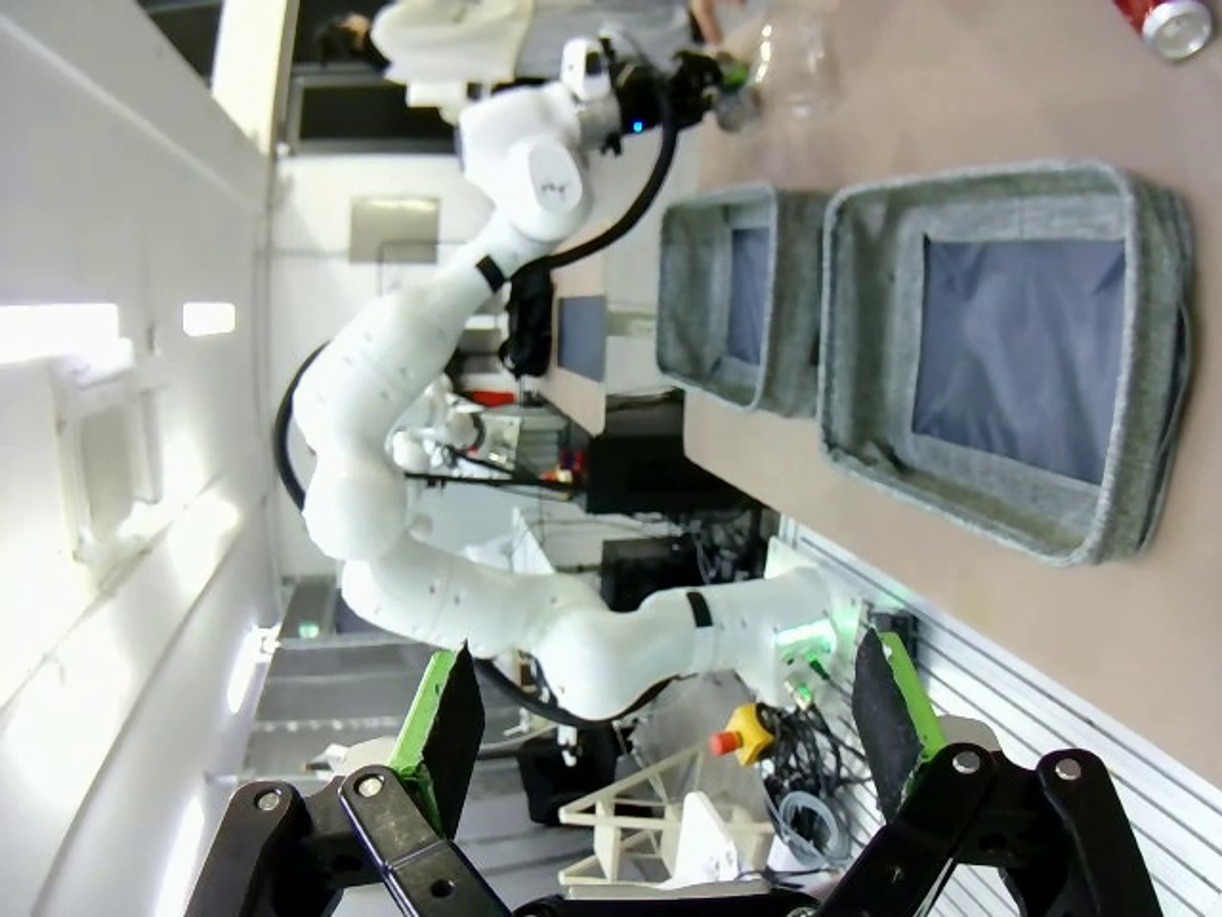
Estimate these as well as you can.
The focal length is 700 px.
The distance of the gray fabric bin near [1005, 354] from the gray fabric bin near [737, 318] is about 43.6 centimetres.
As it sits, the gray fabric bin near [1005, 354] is 7.6 centimetres tall.
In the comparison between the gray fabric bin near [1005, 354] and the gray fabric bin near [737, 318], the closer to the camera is the gray fabric bin near [1005, 354].
